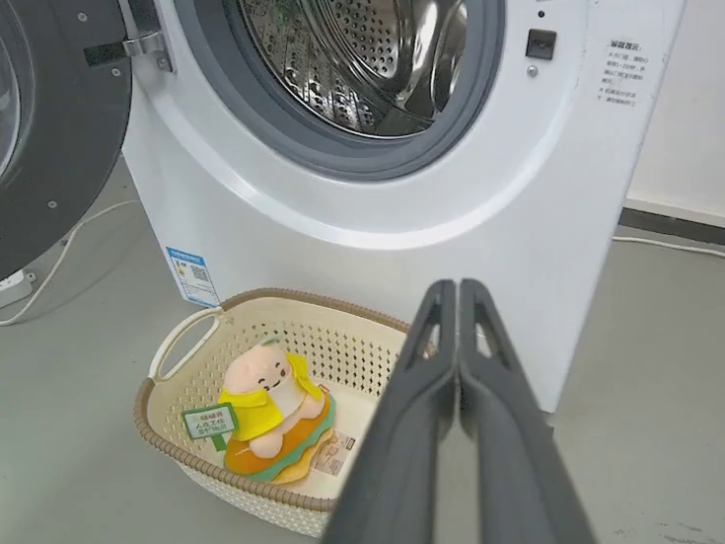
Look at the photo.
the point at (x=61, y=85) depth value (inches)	19.9
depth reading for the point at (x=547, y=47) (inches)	14.5
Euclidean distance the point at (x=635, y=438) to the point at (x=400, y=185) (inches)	18.2
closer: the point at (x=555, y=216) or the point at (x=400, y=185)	point at (x=555, y=216)
